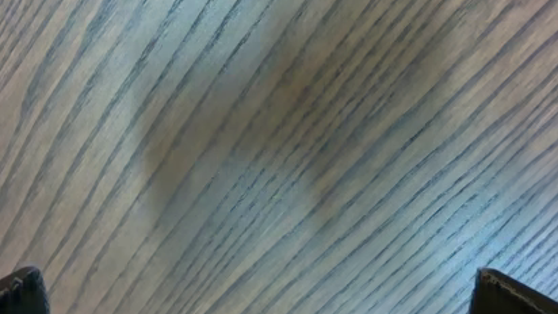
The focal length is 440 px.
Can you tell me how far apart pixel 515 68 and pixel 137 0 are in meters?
0.129

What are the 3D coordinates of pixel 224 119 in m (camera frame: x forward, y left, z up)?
(0.153, 0.019, 0.013)

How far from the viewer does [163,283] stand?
0.170 meters

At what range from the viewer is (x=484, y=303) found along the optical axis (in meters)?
0.094

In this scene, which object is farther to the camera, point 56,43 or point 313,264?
point 313,264

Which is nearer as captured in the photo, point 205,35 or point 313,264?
point 205,35

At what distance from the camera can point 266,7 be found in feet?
0.469

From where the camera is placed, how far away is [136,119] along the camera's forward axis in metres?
0.153

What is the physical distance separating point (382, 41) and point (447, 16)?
22 mm

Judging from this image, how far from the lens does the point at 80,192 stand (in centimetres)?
16.0

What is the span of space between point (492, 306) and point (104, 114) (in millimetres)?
129

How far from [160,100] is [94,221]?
0.053m

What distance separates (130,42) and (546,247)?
6.53 inches

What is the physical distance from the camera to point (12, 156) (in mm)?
156

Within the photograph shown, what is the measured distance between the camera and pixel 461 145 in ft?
0.513

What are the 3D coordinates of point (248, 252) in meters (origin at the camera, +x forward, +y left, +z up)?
(0.167, 0.012, -0.036)

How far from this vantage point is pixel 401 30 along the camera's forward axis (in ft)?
0.478

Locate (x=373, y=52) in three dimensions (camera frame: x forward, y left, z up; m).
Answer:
(0.147, -0.031, 0.035)

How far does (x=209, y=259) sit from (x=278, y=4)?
3.77 inches

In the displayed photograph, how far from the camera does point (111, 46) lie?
0.478ft
